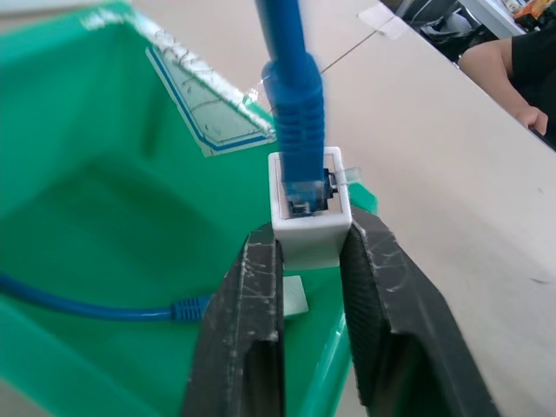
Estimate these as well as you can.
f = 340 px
How far off is the spot at (524, 230) from whoever took this picture? A rough figure will do. -> 347 mm.
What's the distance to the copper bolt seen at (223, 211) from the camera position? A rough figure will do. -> Copper bolt not visible.
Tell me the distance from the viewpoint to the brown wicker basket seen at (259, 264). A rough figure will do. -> Not found.
Need the closer of the spot at (151, 195) and the spot at (36, 368) to the camera. -> The spot at (36, 368).
Can the camera see the white coupler right now? -> Yes.
